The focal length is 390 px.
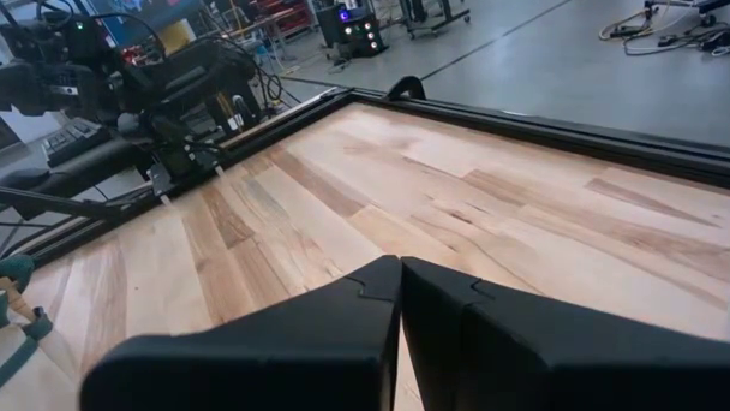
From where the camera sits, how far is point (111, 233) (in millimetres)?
657

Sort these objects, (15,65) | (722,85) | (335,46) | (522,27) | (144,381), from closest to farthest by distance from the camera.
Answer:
(144,381)
(15,65)
(722,85)
(522,27)
(335,46)

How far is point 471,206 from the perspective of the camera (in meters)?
0.397

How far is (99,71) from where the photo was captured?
1.797ft

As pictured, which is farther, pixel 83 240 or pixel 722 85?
pixel 722 85

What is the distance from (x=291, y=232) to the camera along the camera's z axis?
1.542 feet

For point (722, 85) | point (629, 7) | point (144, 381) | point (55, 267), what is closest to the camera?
point (144, 381)

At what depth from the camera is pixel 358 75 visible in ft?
14.836

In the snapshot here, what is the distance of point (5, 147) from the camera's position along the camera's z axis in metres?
3.345

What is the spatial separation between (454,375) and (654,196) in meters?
0.347

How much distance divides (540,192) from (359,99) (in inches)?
19.84

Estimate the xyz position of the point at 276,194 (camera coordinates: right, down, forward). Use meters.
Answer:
(-0.130, -0.017, 0.573)

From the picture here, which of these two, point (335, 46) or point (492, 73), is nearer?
point (492, 73)

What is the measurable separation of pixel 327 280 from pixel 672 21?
3.718m

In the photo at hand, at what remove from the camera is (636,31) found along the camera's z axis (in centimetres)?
291.1

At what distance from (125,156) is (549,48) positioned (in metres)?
3.401

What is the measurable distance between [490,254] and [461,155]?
18.9 cm

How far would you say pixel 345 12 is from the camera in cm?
469.7

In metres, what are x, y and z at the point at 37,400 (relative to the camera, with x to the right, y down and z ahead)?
(-0.230, 0.137, 0.269)

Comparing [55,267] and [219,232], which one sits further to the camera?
[55,267]

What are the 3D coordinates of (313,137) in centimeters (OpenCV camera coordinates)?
(-9.5, -12.6, 72.3)

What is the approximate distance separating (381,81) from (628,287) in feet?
13.052

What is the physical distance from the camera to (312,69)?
5160 millimetres
